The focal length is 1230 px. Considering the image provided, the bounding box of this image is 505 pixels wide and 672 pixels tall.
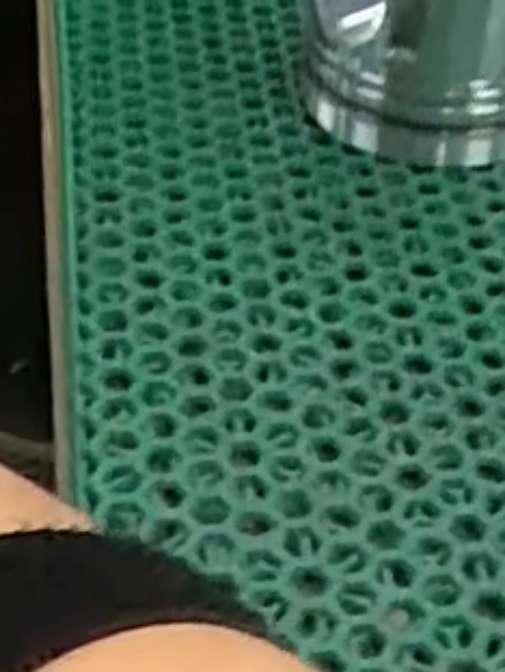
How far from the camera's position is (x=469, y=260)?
15.09 inches

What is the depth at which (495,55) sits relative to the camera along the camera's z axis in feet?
1.31

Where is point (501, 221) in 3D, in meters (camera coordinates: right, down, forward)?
(0.081, -0.037, 0.396)

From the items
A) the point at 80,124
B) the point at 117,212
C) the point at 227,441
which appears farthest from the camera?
the point at 80,124

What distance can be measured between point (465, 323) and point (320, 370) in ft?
0.16

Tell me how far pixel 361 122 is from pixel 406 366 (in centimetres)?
12.0

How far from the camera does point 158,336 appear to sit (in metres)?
0.35

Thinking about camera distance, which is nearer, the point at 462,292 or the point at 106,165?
the point at 462,292

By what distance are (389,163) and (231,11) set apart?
0.11 metres

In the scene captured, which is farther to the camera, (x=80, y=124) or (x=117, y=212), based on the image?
(x=80, y=124)

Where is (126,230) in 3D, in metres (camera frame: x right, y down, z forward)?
(-0.039, -0.033, 0.389)

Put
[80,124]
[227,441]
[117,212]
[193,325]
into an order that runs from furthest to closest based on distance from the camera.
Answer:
[80,124] > [117,212] > [193,325] > [227,441]

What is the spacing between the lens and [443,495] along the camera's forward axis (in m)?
0.31

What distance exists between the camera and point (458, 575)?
0.29 meters

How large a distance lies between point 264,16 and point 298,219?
0.13 meters

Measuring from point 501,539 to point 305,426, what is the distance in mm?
62

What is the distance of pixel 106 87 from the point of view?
17.80 inches

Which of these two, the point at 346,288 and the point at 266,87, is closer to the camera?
the point at 346,288

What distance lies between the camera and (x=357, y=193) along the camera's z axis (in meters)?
0.41

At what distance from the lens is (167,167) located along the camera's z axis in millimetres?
413

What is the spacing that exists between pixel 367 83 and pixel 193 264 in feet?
0.32

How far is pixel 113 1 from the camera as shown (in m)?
0.49

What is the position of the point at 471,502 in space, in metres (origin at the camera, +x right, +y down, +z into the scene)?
(0.056, 0.042, 0.309)
